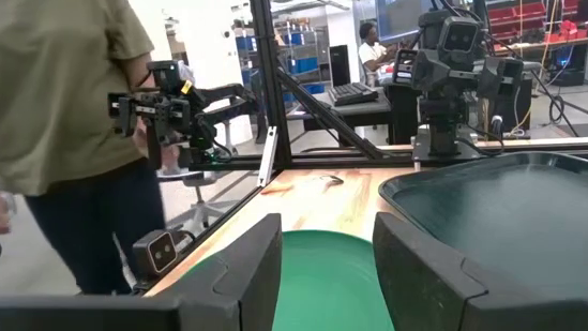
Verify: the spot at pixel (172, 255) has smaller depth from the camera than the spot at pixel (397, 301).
no

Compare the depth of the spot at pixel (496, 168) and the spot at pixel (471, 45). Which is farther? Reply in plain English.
Seen from the camera, of the spot at pixel (496, 168) and the spot at pixel (471, 45) the further one is the spot at pixel (496, 168).

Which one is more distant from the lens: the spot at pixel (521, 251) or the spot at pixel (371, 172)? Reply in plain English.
As for the spot at pixel (521, 251) and the spot at pixel (371, 172), the farther away is the spot at pixel (371, 172).

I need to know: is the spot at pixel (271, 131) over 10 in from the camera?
yes

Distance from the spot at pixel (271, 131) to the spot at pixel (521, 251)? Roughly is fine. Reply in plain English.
Measured in 3D, the distance from the spot at pixel (521, 251) to the spot at pixel (271, 131) is 21 in.

